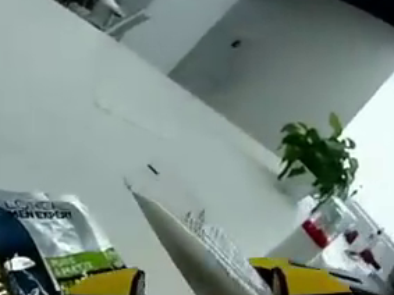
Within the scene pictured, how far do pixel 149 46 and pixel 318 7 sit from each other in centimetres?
205.5

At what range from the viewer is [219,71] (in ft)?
11.739

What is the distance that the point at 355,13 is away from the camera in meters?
2.760

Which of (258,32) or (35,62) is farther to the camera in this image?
(258,32)

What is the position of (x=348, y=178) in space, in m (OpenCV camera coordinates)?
(0.570, 0.123, 1.011)

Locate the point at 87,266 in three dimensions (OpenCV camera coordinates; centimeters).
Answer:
(-8.8, 9.5, 21.2)

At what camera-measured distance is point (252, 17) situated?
355.7 cm

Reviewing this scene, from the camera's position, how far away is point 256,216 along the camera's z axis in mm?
635

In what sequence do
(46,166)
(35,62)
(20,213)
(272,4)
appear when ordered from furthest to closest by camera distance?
(272,4) > (35,62) > (46,166) > (20,213)

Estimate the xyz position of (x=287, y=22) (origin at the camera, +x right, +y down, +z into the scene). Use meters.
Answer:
(1.085, -1.504, 3.240)

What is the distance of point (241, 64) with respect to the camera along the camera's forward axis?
11.213 feet

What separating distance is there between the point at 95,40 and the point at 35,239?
2.435ft

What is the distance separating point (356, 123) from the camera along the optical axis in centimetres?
247.5

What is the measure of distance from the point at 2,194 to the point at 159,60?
3033 mm

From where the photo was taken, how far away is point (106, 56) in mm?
755

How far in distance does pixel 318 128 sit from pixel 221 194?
7.765 feet

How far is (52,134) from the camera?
32.0 centimetres

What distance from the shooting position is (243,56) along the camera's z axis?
3.447 m

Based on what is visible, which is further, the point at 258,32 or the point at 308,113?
the point at 258,32

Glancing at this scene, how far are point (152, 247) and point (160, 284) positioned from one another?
1.89 inches

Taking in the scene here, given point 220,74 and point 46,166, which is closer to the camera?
point 46,166

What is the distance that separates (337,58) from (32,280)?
10.451ft

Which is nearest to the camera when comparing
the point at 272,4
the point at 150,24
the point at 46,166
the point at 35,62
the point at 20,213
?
the point at 20,213
